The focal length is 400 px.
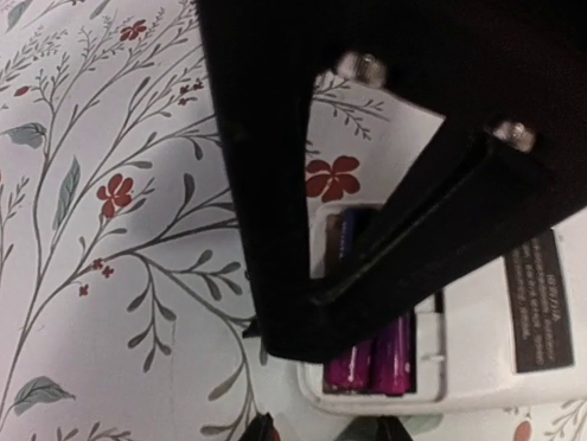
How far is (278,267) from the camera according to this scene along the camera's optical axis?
0.063 metres

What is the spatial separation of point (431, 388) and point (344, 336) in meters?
0.027

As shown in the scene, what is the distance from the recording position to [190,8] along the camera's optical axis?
0.168 meters

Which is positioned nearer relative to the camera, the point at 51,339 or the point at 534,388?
the point at 534,388

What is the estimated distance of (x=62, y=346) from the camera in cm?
11.1

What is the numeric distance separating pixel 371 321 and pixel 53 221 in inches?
4.59

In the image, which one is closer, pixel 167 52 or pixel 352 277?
pixel 352 277

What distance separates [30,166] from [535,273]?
0.179 metres

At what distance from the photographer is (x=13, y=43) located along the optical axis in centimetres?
18.0

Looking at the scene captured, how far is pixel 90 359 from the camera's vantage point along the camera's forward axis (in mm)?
108

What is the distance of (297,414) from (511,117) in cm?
8.9

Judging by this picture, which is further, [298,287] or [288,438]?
[288,438]

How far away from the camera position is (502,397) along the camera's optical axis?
0.079 m

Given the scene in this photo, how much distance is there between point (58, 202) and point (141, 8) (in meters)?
0.106

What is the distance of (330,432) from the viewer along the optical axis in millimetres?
95

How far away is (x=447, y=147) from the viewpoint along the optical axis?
77 mm

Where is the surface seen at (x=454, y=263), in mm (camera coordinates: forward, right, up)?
(61, 26, -7)

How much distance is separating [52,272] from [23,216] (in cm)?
3.0

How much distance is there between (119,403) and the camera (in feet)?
0.336

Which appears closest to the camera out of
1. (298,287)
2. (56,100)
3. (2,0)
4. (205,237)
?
(298,287)

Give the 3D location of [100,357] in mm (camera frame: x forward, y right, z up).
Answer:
(108, -59, -41)

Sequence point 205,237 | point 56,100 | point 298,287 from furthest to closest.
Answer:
point 56,100
point 205,237
point 298,287

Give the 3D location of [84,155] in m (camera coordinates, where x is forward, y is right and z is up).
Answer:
(0.139, -0.079, 0.024)
